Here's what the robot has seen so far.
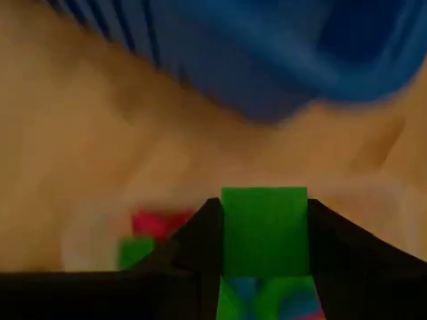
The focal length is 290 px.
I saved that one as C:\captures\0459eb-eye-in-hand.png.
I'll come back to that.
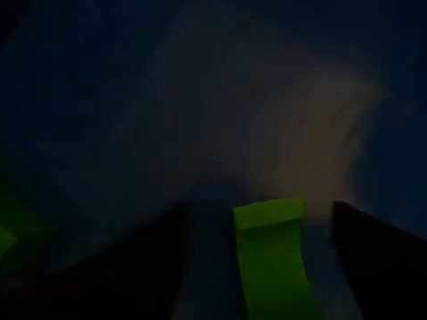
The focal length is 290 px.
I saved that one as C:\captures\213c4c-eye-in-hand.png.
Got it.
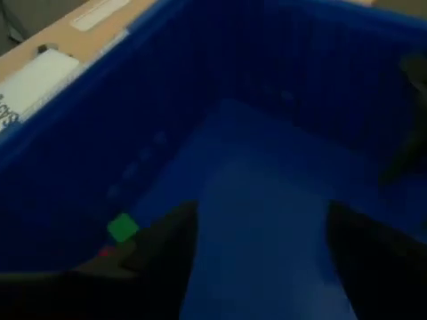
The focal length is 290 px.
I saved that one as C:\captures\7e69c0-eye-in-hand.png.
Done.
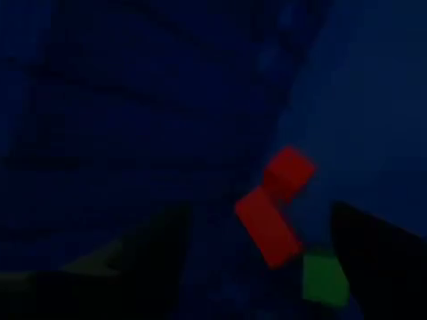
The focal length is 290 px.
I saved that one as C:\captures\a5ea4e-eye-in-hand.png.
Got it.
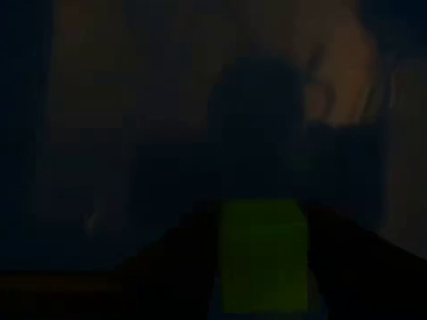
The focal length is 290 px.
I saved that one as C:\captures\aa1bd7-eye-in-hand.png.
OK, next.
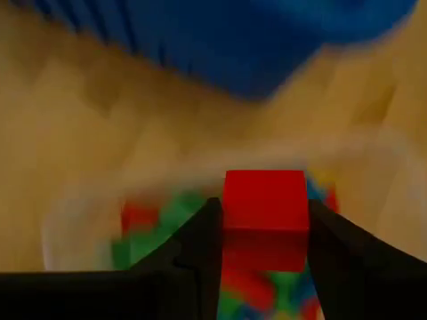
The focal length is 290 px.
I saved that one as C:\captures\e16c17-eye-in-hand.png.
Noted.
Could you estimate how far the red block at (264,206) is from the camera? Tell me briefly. About 9.8 centimetres.
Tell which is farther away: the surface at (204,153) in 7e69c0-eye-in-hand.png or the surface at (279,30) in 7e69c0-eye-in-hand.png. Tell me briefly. Farther: the surface at (204,153) in 7e69c0-eye-in-hand.png
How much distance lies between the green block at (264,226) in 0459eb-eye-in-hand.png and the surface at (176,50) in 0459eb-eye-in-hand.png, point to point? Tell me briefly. roughly 22.8 centimetres
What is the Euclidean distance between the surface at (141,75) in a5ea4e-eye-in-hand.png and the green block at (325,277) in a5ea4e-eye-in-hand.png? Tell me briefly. Around 16.8 centimetres, point to point.
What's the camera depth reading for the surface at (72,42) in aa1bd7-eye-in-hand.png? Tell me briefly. Looks like 11.2 centimetres.
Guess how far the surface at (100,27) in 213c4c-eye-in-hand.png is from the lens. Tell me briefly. Maybe 15.3 centimetres.
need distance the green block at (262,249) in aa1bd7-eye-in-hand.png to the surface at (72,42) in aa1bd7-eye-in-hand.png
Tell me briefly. approx 10.1 centimetres
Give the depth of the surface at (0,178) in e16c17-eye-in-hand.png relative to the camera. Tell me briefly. Roughly 31.3 centimetres.
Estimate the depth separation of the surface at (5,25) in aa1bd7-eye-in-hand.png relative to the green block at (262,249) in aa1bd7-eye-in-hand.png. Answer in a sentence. The gap is 2.8 centimetres.
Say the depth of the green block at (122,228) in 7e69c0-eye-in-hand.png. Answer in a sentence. The depth is 37.7 centimetres.
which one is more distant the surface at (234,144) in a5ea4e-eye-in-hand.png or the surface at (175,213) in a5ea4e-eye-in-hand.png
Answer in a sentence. That's the surface at (234,144) in a5ea4e-eye-in-hand.png.
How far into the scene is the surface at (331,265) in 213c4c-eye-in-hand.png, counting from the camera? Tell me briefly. Estimated at 13.5 centimetres.
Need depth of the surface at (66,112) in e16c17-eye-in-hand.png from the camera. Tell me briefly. Estimated at 32.8 centimetres.
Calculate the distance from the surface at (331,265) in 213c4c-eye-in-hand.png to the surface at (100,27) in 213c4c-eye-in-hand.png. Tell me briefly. 16.7 centimetres or so.
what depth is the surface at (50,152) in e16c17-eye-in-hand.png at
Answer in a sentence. The surface at (50,152) in e16c17-eye-in-hand.png sits about 32.0 centimetres away.
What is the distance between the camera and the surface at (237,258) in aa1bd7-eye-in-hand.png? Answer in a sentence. That's 8.6 centimetres.
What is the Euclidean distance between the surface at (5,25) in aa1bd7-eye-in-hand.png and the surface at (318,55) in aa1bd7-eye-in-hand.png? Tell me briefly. Looks like 11.6 centimetres.
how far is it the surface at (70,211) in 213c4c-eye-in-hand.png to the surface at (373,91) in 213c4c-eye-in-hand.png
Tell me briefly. Around 16.4 centimetres.
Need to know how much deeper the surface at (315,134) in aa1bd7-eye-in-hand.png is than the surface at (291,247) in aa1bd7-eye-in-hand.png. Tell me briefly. Around 2.2 centimetres deeper.
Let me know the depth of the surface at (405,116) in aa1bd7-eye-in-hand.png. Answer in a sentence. It's roughly 10.2 centimetres from the lens.
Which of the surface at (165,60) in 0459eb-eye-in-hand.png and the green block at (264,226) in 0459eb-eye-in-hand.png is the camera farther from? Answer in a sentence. The surface at (165,60) in 0459eb-eye-in-hand.png is further away.
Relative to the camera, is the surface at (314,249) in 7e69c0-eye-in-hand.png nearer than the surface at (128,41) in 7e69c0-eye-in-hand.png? no
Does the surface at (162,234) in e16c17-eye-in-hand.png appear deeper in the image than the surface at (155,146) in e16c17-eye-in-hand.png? no
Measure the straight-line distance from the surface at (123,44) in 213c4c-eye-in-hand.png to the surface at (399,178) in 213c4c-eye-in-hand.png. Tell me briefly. Roughly 15.8 centimetres.
